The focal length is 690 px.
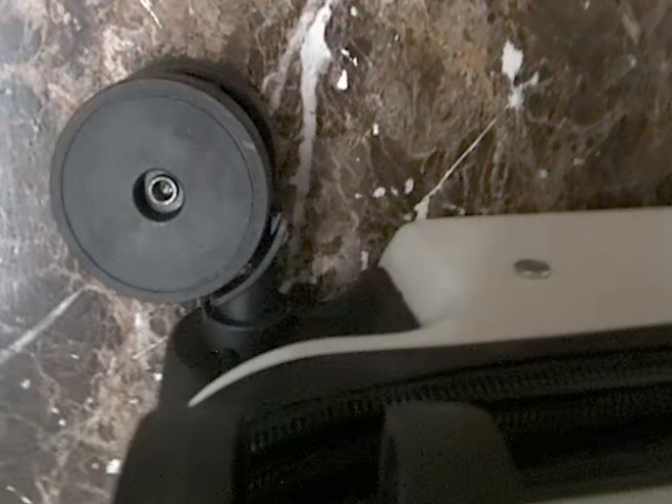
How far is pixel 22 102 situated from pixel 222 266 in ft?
0.261

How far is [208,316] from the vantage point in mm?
232

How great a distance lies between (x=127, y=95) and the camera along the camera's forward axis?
178mm

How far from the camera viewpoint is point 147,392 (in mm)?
249

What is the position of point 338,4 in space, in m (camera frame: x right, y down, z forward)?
(0.001, -0.073, 0.208)

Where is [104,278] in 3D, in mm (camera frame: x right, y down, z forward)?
(-67, 6, 199)

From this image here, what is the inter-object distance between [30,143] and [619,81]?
196mm

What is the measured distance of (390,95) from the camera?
22.3cm

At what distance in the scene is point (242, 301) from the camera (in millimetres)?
224

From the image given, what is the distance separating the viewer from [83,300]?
0.231 meters

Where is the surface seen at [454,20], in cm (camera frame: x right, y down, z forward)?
(3.8, -7.0, 21.7)

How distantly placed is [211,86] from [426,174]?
0.273ft

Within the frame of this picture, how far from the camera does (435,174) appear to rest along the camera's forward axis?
23.6cm

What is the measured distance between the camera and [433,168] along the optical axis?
23.5 centimetres

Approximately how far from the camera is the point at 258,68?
0.212 metres
